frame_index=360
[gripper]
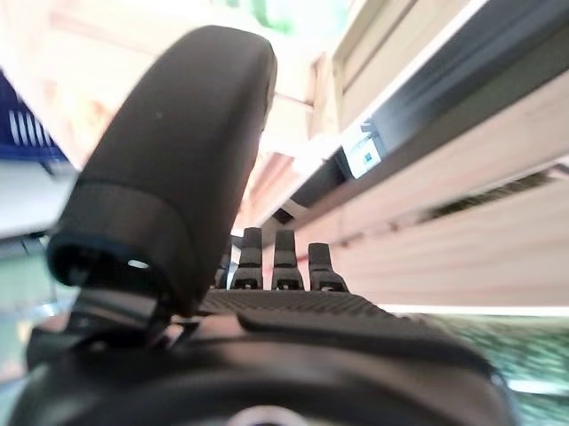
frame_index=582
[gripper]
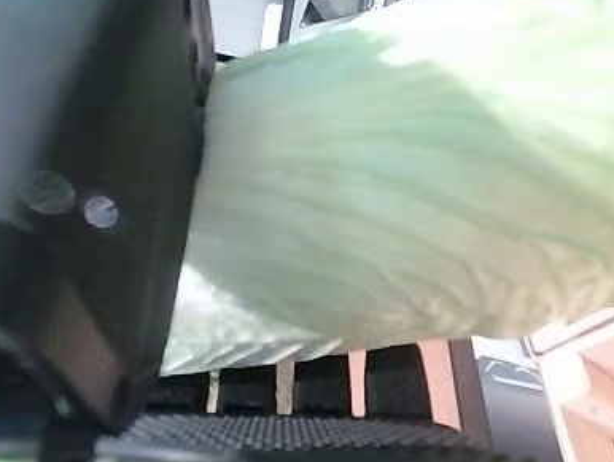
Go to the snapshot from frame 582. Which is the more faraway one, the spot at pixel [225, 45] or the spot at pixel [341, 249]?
Looks like the spot at pixel [225, 45].
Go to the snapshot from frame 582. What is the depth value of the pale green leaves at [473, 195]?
It's about 8.8 cm away.
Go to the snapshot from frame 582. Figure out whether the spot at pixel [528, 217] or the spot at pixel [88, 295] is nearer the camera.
The nearer one is the spot at pixel [88, 295].
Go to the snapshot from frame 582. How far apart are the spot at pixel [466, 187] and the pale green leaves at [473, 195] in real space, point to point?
About 0.2 cm apart.
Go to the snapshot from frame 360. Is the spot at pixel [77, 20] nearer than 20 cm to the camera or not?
no
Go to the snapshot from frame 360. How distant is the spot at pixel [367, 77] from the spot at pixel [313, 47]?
Approximately 9.1 cm.
